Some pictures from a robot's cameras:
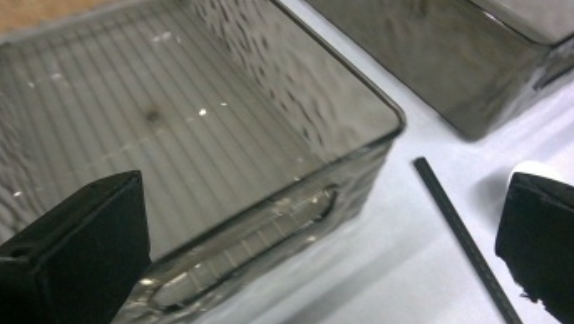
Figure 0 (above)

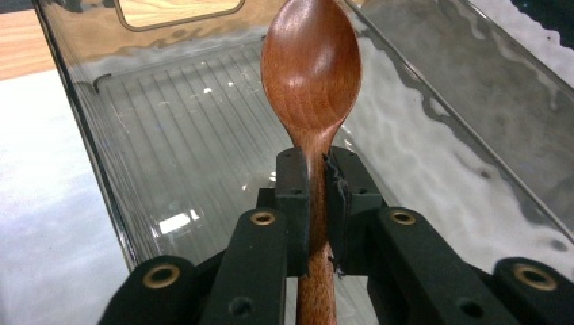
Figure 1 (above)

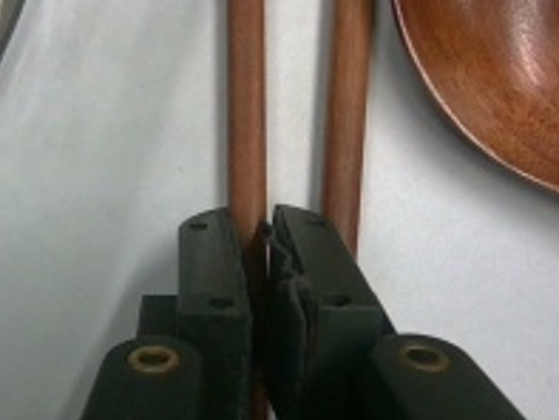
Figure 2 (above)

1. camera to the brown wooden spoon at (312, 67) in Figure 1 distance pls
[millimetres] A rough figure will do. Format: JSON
{"answer_mm": 120}
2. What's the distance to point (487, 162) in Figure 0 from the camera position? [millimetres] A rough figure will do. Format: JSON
{"answer_mm": 232}
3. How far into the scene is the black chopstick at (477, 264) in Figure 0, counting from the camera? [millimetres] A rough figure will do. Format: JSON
{"answer_mm": 192}
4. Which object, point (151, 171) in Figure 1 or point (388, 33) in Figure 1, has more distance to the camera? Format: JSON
{"answer": "point (388, 33) in Figure 1"}
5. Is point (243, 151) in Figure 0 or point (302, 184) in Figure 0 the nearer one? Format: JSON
{"answer": "point (302, 184) in Figure 0"}
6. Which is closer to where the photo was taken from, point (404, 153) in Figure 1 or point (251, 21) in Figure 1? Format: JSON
{"answer": "point (404, 153) in Figure 1"}
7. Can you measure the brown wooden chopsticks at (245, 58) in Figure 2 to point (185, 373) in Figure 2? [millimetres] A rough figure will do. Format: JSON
{"answer_mm": 67}
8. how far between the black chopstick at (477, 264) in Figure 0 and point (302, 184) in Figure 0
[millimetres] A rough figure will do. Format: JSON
{"answer_mm": 125}
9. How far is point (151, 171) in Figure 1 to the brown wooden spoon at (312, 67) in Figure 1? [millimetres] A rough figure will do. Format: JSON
{"answer_mm": 120}
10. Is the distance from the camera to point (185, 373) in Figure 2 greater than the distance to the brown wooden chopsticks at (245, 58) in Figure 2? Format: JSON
{"answer": false}
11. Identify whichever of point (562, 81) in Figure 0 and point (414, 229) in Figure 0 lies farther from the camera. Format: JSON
{"answer": "point (562, 81) in Figure 0"}
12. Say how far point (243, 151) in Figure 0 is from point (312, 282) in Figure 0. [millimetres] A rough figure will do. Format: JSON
{"answer_mm": 91}
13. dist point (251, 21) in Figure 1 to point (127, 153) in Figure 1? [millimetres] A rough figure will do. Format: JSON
{"answer_mm": 138}
